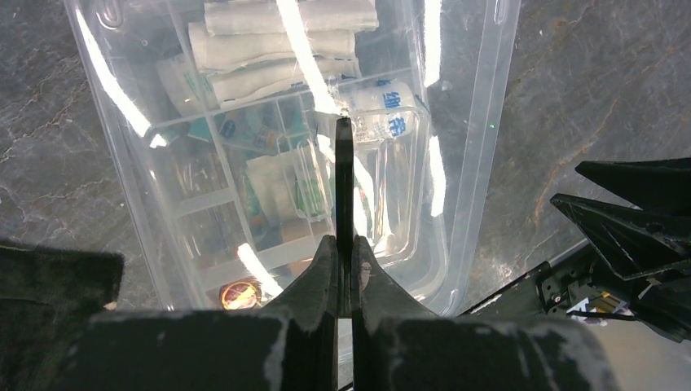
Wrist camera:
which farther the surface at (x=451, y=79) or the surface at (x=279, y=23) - The surface at (x=451, y=79)
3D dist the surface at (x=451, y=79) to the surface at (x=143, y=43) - 26.7 centimetres
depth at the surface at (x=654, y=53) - 41.7 centimetres
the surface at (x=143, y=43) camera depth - 25.7 centimetres
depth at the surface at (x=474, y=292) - 42.6 centimetres
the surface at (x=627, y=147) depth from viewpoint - 44.2 centimetres
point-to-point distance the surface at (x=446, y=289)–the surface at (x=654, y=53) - 37.6 centimetres
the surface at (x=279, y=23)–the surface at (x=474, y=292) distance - 37.1 centimetres
